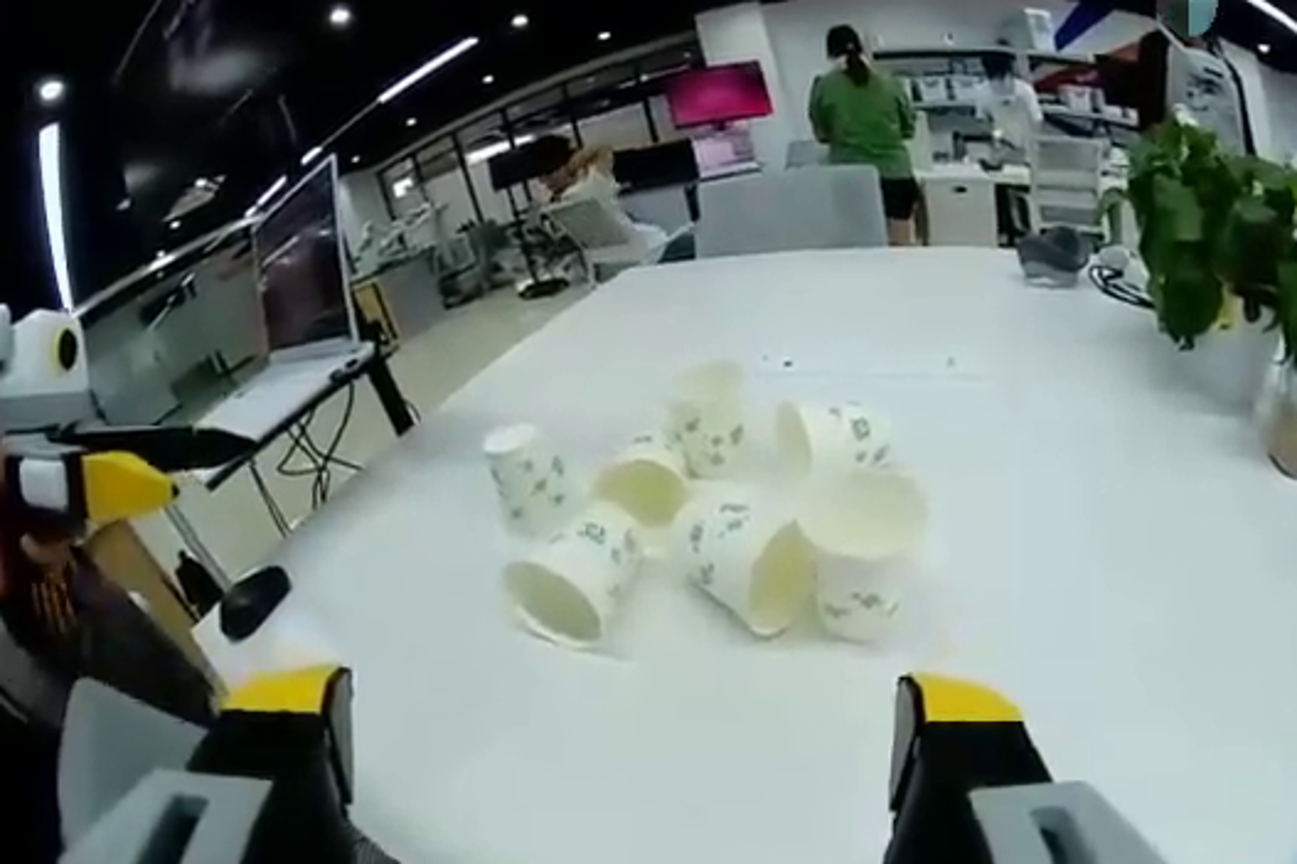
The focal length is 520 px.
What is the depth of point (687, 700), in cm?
26.7
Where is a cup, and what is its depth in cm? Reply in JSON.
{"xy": [564, 589], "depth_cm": 30.6}
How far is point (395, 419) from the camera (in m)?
0.78
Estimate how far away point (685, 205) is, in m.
3.72
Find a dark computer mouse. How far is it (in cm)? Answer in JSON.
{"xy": [254, 596], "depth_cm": 42.2}
